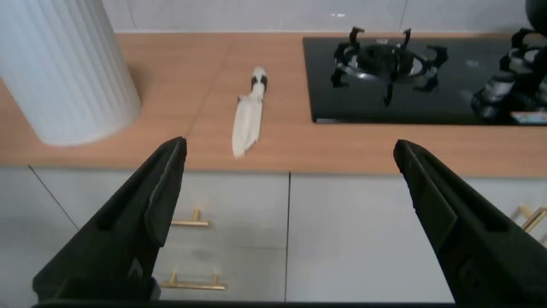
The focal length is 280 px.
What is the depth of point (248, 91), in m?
0.512
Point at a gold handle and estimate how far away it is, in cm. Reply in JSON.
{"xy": [194, 222], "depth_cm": 49.9}
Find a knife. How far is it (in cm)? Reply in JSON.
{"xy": [245, 133], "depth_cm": 40.7}
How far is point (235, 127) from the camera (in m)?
0.422
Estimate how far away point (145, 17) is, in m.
0.860
